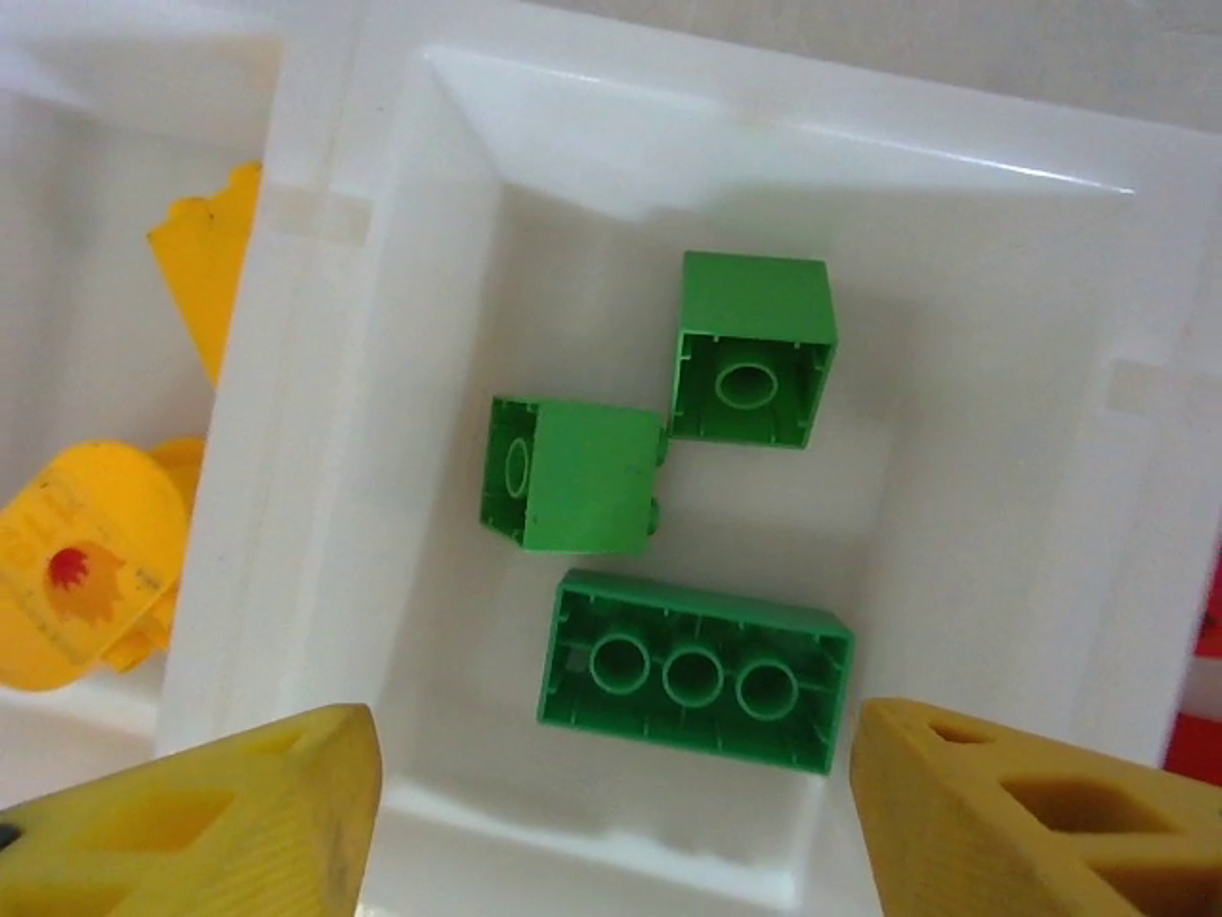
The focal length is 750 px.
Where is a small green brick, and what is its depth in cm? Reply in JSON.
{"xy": [569, 467], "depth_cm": 15.1}
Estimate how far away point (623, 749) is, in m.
0.186
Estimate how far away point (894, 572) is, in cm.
15.9
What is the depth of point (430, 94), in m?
0.105
